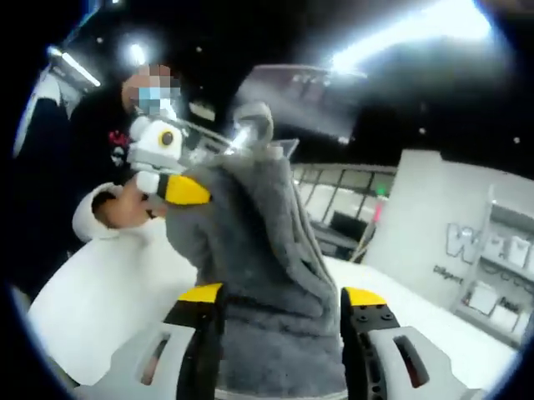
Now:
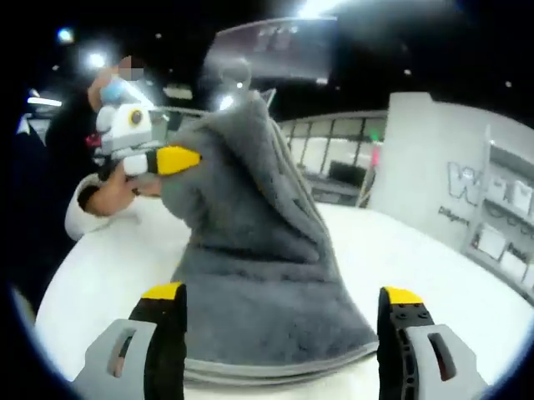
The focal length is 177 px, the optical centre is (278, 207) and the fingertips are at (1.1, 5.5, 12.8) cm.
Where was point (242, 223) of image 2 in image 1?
[247, 273]
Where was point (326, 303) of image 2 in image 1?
[318, 354]
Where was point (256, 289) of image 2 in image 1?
[256, 335]
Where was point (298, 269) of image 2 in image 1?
[298, 322]
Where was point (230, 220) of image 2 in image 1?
[235, 267]
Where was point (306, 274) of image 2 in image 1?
[305, 328]
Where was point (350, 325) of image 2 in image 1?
[335, 373]
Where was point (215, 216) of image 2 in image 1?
[220, 260]
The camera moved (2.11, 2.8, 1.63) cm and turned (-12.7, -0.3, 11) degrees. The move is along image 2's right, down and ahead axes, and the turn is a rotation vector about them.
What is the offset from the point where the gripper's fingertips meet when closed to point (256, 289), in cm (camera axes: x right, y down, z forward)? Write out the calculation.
In image 1: (256, 335)
Lens distortion: too large to triangulate
Depth by eye ≈ 15.4 cm
Right of the camera ≈ -2.1 cm
Down from the camera ≈ 7.8 cm
Offset = (right, down, depth) - fingertips = (-2.1, 7.8, 15.4) - (1.1, 5.5, 12.8) = (-3.2, 2.3, 2.6) cm
Between the fingers? no
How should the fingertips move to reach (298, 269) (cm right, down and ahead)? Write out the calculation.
In image 1: (298, 322)
Lens distortion: too large to triangulate
Depth by eye ≈ 17.9 cm
Right of the camera ≈ 2.1 cm
Down from the camera ≈ 6.6 cm
Offset = (right, down, depth) - fingertips = (2.1, 6.6, 17.9) - (1.1, 5.5, 12.8) = (1.0, 1.1, 5.1) cm
Between the fingers? no
